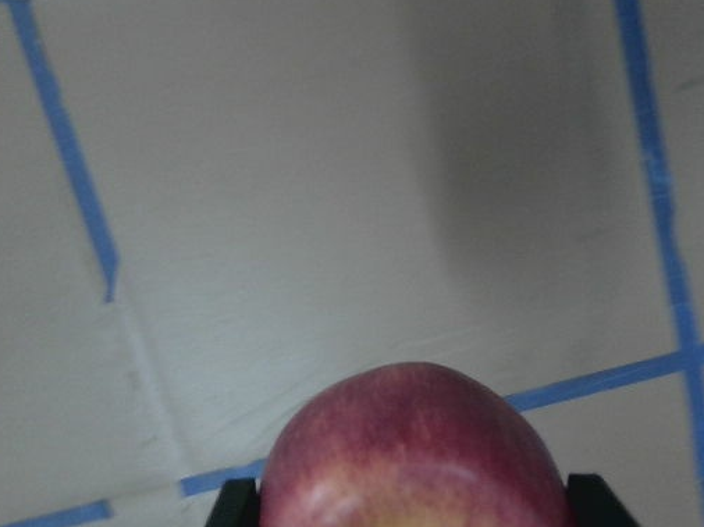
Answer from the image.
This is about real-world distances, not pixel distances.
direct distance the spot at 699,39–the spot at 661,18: 0.7 inches
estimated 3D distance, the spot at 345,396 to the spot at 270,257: 5.9 inches
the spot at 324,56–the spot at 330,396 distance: 6.6 inches
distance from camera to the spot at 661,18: 10.3 inches
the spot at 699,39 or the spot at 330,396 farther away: The spot at 699,39
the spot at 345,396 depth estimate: 5.8 inches
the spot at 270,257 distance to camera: 11.5 inches
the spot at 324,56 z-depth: 10.7 inches
